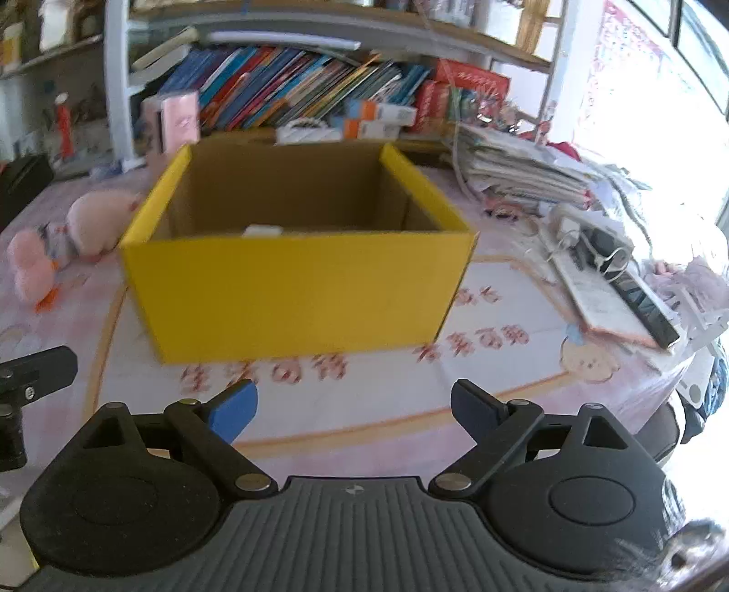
### What's the range from the camera to the yellow cardboard box at column 291, row 292 in meters?
around 0.226 meters

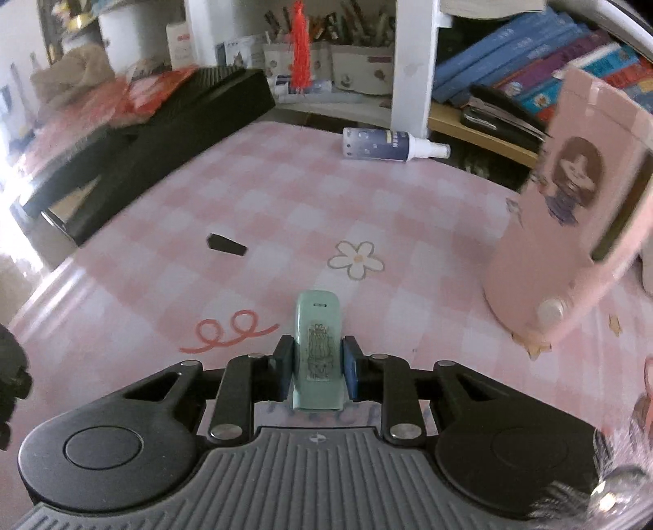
### What's the range from the camera to the small black wedge at column 227, row 244 in meters?
around 0.226 meters

